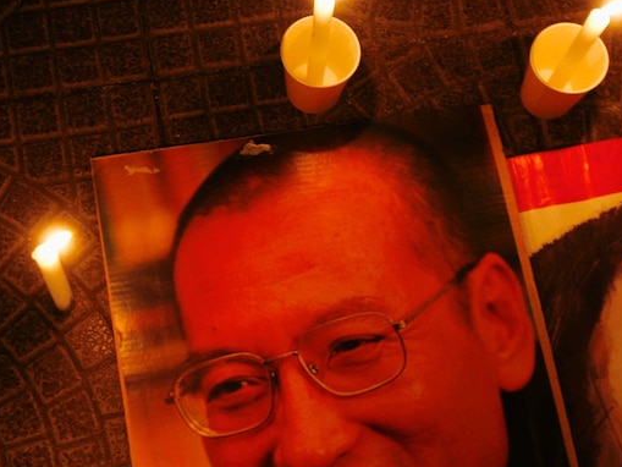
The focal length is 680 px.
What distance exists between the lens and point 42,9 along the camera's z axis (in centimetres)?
85

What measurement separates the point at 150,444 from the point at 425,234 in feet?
1.30

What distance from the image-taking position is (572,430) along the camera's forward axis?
79cm

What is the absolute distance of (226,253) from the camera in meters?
0.79

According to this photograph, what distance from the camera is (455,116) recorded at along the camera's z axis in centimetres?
84

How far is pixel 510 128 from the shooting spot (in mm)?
847

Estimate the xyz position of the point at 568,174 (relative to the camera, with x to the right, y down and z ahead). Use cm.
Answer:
(32, -7, 84)

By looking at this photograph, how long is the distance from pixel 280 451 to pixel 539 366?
0.31 meters

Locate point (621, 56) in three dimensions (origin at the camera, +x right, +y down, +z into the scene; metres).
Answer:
(0.40, -0.22, 0.87)

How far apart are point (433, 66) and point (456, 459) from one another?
0.47m

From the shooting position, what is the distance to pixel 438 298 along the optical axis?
31.3 inches

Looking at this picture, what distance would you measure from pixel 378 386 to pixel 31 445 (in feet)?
1.31

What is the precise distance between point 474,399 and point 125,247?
1.45 ft

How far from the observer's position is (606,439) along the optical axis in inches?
31.0

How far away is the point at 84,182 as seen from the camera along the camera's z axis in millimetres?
815

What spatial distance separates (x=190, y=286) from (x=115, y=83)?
27cm

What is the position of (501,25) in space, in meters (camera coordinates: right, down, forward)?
(0.24, -0.27, 0.87)

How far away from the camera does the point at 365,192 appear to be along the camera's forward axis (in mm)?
810
